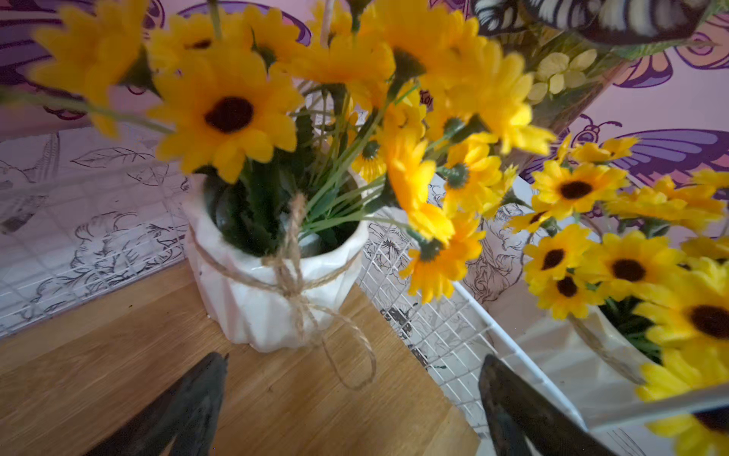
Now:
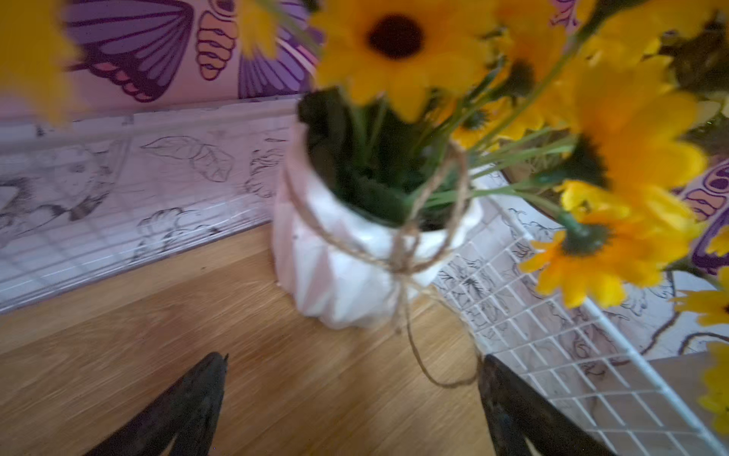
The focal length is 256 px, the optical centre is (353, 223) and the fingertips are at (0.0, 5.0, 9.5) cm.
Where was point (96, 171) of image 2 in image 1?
[25, 187]
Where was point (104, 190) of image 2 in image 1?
[35, 204]
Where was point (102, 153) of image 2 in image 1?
[30, 170]
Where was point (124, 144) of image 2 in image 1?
[53, 159]
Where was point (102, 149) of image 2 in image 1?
[29, 165]
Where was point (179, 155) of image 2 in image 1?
[111, 167]
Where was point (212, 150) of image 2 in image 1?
[145, 159]
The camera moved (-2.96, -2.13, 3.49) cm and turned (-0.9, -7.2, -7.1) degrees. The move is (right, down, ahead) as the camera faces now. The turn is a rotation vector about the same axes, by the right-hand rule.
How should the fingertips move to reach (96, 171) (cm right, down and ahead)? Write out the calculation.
Match in image 1: (25, 187)
Lens distortion: small, but non-square pixels can throw off triangulation
Depth ~ 17.4 cm
Right of the camera ~ -17.5 cm
Down from the camera ~ -3.3 cm
Offset = (right, down, depth) - fingertips = (-17.5, -3.3, 17.4) - (0.0, 5.0, 9.5) = (-17.5, -8.3, 7.9) cm
Between the fingers? no
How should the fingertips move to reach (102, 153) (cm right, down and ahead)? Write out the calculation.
Match in image 1: (30, 170)
Lens distortion: small, but non-square pixels can throw off triangulation
Depth ~ 18.1 cm
Right of the camera ~ -17.8 cm
Down from the camera ~ -4.6 cm
Offset = (right, down, depth) - fingertips = (-17.8, -4.6, 18.1) - (0.0, 5.0, 9.5) = (-17.8, -9.6, 8.6) cm
Between the fingers? no
